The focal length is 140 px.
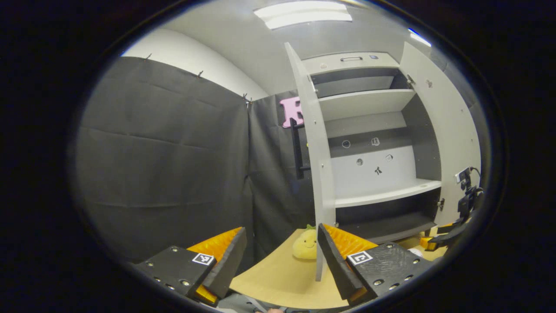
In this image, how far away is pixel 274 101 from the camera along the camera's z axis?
3.390 ft

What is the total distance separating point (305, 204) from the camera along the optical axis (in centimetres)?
78.1

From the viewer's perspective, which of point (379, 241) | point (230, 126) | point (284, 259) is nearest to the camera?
point (379, 241)

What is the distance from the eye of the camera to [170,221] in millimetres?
530

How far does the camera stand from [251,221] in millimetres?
980

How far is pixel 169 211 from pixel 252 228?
0.647 m

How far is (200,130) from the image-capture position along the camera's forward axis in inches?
33.66

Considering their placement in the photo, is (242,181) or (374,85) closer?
(374,85)

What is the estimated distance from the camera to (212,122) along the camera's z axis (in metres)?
0.961

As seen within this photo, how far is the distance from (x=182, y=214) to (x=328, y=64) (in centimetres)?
122.9

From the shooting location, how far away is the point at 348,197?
647 millimetres

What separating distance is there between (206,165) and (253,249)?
2.764 feet

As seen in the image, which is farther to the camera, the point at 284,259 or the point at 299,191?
the point at 299,191

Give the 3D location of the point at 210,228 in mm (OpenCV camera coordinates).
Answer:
(-448, 517, 738)

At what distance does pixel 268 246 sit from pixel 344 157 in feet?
2.966

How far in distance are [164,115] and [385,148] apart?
50.89 inches

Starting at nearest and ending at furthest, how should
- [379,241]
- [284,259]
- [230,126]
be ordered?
[379,241]
[284,259]
[230,126]

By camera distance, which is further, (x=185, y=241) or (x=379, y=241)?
(x=185, y=241)

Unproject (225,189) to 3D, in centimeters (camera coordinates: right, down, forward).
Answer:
(-38.1, 24.9, 94.1)

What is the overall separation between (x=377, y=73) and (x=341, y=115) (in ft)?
1.172

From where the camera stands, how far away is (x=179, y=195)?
2.096ft

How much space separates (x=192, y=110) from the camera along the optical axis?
0.810 m

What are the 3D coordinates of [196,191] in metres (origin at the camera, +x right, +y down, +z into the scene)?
(-0.510, 0.227, 0.748)
